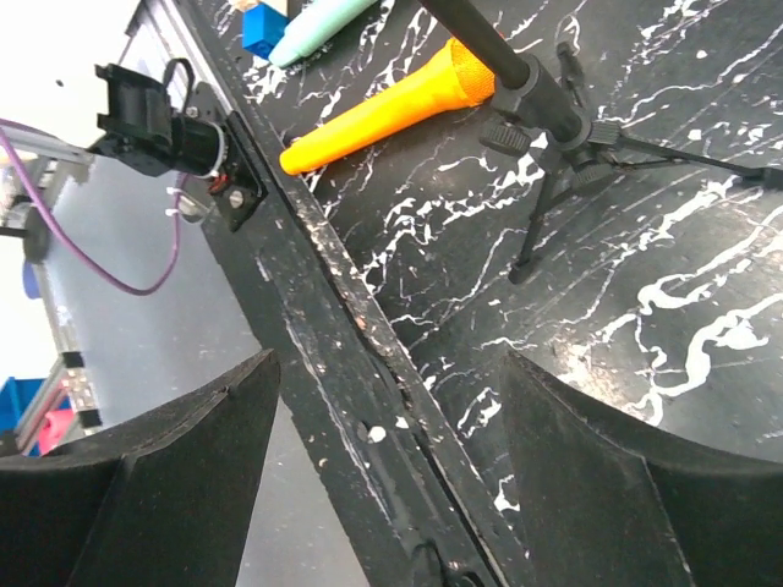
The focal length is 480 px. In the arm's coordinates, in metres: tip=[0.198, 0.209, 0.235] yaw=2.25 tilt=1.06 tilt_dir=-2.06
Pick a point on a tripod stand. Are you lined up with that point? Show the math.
Tripod stand: pixel (531, 100)
Where the gripper would land, going straight down: (571, 346)
Error right in the image ~ 0.029 m (as if seen from straight overhead; perspective puts the point's pixel left of the landing spot)
Error up in the image ~ 0.099 m
Image right, in the arm's axes = (cos(yaw), sin(yaw)) = (cos(2.25), sin(2.25)) = (-0.628, 0.778)
Image up, in the arm's axes = (-sin(yaw), cos(yaw)) = (-0.778, -0.628)
Move = error right * image right + error up * image up = 0.029 * (-0.628, 0.778) + 0.099 * (-0.778, -0.628) = (-0.095, -0.040) m
Goal = tip + move = (0.198, 0.209) + (-0.095, -0.040) = (0.103, 0.169) m
Distance to move = sqrt((-0.095)**2 + (-0.040)**2) = 0.103 m
Lined up (within 0.02 m)? 0.103 >= 0.02, so no
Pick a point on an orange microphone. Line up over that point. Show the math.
Orange microphone: pixel (455, 80)
Where the gripper would land, going straight down: (571, 346)
Error right in the image ~ -0.063 m
Error up in the image ~ 0.187 m
Image right, in the arm's axes = (cos(yaw), sin(yaw)) = (cos(2.25), sin(2.25)) = (-0.628, 0.778)
Image up, in the arm's axes = (-sin(yaw), cos(yaw)) = (-0.778, -0.628)
Move = error right * image right + error up * image up = -0.063 * (-0.628, 0.778) + 0.187 * (-0.778, -0.628) = (-0.106, -0.166) m
Goal = tip + move = (0.198, 0.209) + (-0.106, -0.166) = (0.092, 0.043) m
Distance to move = sqrt((-0.106)**2 + (-0.166)**2) = 0.197 m
Lined up to begin with (within 0.02 m)? 0.197 >= 0.02, so no
